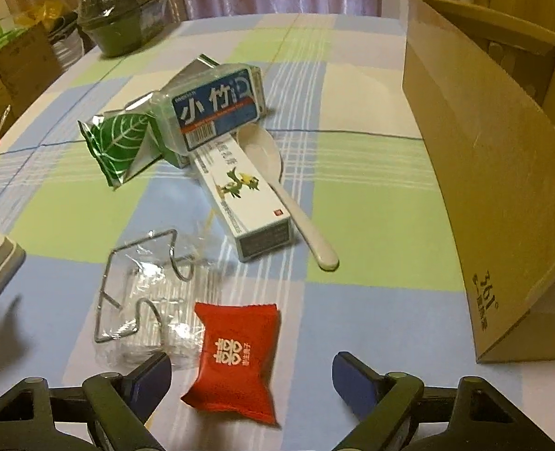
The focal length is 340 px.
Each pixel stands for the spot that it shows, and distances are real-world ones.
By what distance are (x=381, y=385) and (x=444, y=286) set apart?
0.441 feet

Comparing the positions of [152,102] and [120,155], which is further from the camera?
[120,155]

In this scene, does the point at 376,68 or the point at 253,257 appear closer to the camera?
the point at 253,257

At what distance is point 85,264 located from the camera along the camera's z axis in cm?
23.5

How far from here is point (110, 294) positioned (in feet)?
0.691

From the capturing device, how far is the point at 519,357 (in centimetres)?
15.9

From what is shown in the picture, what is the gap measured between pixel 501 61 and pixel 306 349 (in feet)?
1.280

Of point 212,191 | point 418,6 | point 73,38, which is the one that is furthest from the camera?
point 73,38

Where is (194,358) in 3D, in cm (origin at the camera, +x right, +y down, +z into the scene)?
(-4.7, 7.5, 18.3)

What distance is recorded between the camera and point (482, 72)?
16.3cm

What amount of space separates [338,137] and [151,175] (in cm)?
17.4

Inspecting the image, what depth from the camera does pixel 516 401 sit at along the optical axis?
15.0 cm

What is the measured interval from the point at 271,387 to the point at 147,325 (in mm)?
84

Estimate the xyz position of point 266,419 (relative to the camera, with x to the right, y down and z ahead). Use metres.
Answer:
(-0.004, 0.095, 0.152)

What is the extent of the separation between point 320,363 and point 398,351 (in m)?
0.046

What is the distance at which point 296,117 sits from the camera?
341 mm

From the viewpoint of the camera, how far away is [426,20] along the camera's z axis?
248 millimetres

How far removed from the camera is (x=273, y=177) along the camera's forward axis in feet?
0.921

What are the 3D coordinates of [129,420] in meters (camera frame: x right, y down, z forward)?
(-0.033, 0.043, 0.064)

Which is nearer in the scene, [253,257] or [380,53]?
[253,257]

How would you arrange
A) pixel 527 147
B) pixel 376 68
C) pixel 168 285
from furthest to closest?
pixel 376 68
pixel 168 285
pixel 527 147

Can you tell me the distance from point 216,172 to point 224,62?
28.4 centimetres

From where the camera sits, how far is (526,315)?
12.6 centimetres
